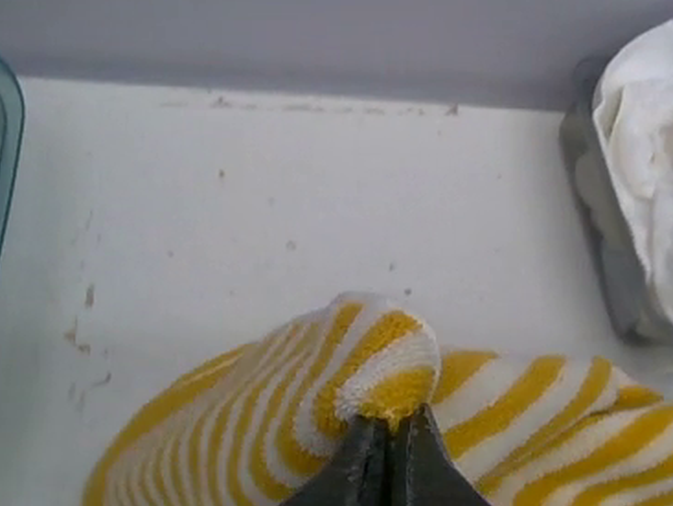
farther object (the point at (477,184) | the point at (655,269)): The point at (477,184).
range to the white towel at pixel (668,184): 618 mm.
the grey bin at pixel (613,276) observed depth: 649 mm.
